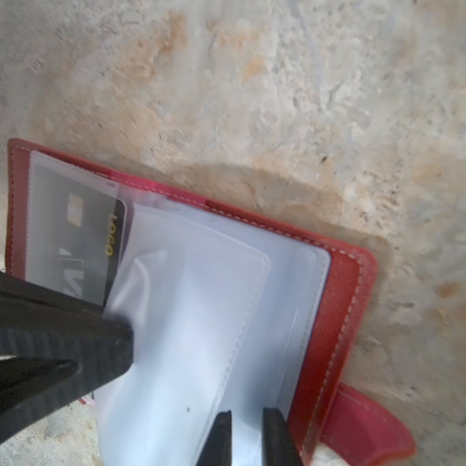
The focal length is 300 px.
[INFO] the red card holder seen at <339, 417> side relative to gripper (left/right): right
